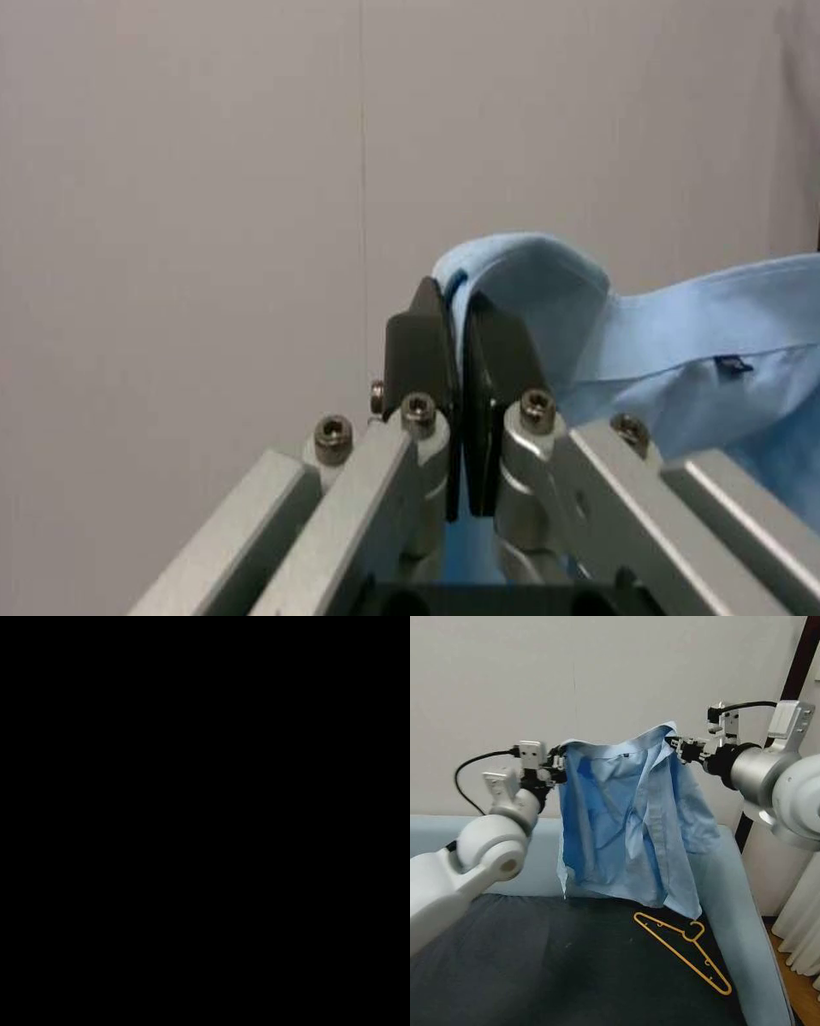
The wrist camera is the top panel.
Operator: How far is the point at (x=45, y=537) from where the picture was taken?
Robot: 0.523 m
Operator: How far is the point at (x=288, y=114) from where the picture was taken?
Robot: 0.451 m
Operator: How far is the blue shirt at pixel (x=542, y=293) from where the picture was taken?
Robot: 0.162 m
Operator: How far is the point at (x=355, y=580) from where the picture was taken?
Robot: 0.062 m
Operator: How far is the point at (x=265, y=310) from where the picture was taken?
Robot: 0.472 m
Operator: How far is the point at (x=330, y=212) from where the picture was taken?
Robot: 0.468 m
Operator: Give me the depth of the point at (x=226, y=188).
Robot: 0.455 m
